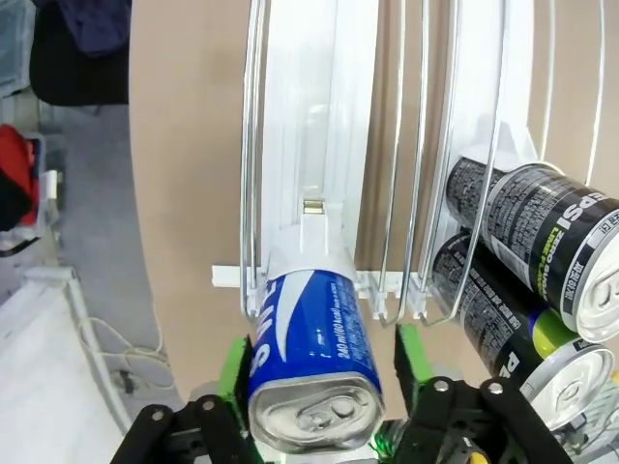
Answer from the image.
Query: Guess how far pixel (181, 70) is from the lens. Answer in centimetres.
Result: Maybe 19.3 centimetres.
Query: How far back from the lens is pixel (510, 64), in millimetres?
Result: I'd estimate 191 millimetres.
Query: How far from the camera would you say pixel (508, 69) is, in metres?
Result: Looks like 0.192 metres.
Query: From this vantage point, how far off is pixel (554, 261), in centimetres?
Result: Estimated at 11.1 centimetres.
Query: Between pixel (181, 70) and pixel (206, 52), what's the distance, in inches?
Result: Approximately 0.8 inches.
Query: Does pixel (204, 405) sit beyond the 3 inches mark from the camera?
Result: yes
